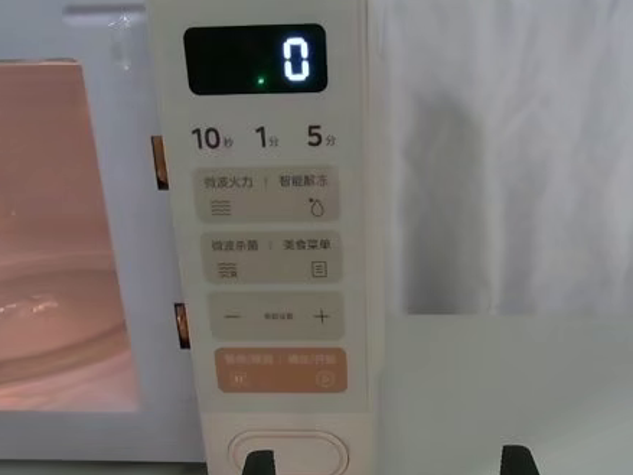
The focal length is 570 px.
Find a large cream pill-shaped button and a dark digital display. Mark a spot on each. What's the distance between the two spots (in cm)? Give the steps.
Large cream pill-shaped button: at (306, 454), depth: about 27.1 cm
Dark digital display: at (251, 59), depth: about 21.0 cm
Offset in the image plane: about 16.6 cm
Depth offset = 27.1 - 21.0 = 6.1 cm
Straight-line distance = sqrt(offset in the image plane^2 + depth offset^2) = sqrt(16.6^2 + 6.1^2) = 17.7 cm
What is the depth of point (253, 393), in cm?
26.0
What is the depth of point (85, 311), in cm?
41.7
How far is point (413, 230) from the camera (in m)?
0.589
